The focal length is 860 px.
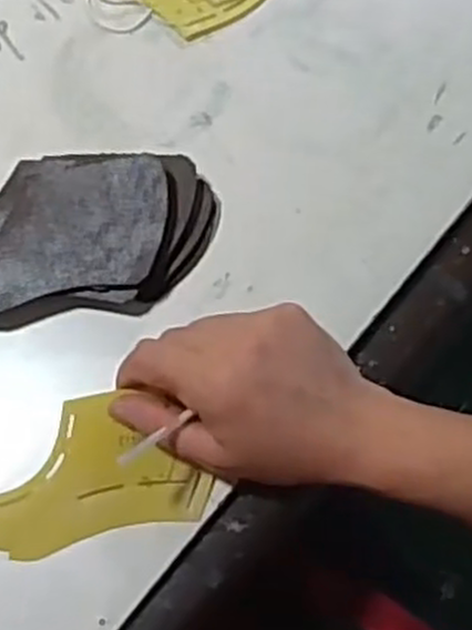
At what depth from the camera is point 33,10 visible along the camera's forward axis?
21.03 inches

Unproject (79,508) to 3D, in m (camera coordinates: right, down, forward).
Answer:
(-0.079, 0.098, 0.433)

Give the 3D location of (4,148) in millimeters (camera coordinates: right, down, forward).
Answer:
(-132, -96, 500)

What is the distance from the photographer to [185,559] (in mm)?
431

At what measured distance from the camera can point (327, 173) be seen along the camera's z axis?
0.497 metres

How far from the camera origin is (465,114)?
0.506 m

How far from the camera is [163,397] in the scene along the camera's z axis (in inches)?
16.65

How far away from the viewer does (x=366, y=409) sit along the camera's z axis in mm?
417

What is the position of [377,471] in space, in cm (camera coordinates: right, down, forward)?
(6.7, 7.5, 40.5)

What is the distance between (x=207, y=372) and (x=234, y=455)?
43 millimetres

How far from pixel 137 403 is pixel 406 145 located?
0.721ft

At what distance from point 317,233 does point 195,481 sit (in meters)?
0.155

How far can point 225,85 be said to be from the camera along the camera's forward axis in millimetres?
513

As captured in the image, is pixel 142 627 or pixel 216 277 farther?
pixel 216 277

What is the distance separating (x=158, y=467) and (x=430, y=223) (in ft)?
0.668

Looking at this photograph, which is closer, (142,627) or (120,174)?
(142,627)

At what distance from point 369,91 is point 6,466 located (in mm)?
299

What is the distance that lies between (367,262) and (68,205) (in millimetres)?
167

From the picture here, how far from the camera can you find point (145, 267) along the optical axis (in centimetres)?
45.7

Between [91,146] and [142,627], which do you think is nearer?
[142,627]

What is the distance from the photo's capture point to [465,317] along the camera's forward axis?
1.606 feet
